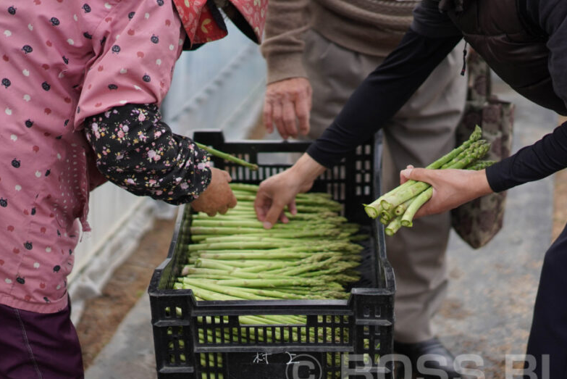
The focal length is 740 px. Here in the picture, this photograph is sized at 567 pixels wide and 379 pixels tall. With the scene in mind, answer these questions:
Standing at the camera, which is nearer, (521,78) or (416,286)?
(521,78)

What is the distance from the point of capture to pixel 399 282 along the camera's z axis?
3.88 m

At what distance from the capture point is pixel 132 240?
529 cm

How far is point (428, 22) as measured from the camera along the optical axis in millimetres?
2773

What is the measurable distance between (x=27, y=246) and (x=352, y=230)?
141cm

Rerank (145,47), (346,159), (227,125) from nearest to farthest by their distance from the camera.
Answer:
(145,47), (346,159), (227,125)

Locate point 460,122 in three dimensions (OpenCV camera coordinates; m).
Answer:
(0.91, -0.35, 3.77)

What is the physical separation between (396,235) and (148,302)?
1.71 metres

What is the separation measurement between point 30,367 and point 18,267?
1.23 feet

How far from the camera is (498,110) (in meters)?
3.67

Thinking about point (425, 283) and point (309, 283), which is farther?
point (425, 283)

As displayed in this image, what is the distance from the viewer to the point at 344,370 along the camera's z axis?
2.35 m

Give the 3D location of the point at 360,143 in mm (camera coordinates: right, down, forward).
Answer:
(326, -195, 3099)

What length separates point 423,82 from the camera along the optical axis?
10.7ft

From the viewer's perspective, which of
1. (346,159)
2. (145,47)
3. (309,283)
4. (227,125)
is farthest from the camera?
(227,125)

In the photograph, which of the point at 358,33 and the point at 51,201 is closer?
the point at 51,201

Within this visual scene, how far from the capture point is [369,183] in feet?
11.0

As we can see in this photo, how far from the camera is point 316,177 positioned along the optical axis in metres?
3.20

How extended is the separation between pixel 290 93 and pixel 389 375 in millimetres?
1470

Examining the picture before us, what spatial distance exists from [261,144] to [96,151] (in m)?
1.32

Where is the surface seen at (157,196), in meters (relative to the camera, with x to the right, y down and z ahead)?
(-0.39, 0.02, 2.31)

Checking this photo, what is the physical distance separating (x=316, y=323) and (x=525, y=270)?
307 cm

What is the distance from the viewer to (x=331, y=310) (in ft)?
7.47
